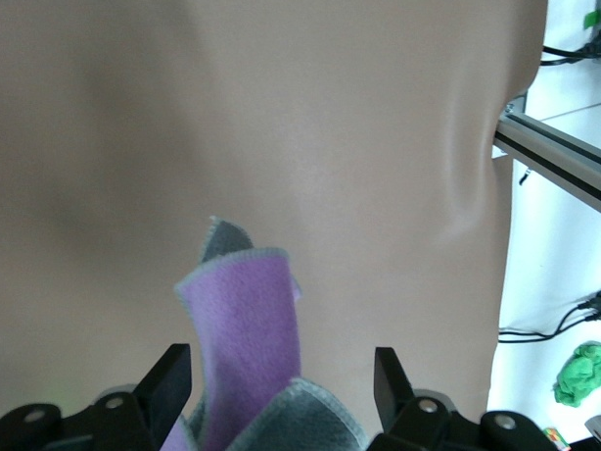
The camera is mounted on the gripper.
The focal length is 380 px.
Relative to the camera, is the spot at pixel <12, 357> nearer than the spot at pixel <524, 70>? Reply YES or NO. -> NO
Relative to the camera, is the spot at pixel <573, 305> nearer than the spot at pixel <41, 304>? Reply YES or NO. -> NO
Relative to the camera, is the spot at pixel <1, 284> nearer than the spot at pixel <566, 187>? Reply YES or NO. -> NO
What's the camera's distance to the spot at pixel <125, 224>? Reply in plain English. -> Somewhere near 49.7 cm.
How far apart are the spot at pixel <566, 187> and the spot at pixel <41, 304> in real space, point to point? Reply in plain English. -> ~69.2 cm
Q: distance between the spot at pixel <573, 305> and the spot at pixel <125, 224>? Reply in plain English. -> 88.8 cm or so.
